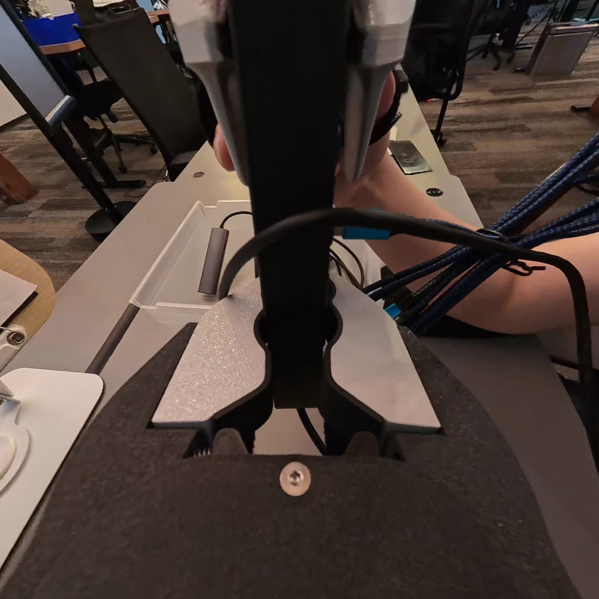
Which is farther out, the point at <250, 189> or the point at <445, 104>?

point at <445, 104>

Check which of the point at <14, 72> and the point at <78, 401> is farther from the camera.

point at <14, 72>

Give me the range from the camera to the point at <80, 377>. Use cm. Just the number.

35.3

